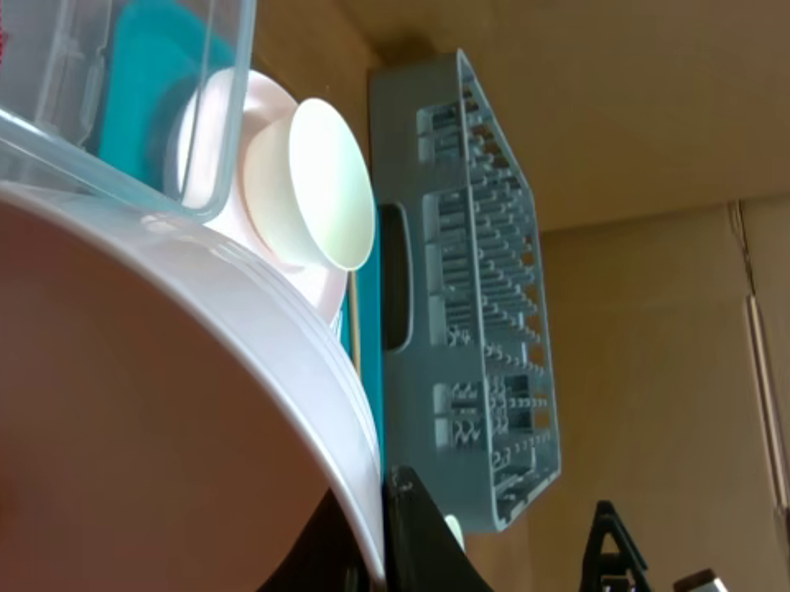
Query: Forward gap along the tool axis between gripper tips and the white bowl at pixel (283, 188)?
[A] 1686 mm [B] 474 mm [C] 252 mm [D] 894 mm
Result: C
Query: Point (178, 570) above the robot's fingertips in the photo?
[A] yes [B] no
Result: B
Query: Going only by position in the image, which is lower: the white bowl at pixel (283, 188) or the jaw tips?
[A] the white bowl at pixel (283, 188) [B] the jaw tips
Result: B
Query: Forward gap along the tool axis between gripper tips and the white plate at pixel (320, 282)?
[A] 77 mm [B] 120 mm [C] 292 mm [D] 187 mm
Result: C
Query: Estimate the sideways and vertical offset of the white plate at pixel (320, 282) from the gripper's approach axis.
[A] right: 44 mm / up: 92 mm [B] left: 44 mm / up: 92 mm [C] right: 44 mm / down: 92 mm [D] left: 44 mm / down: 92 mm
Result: D
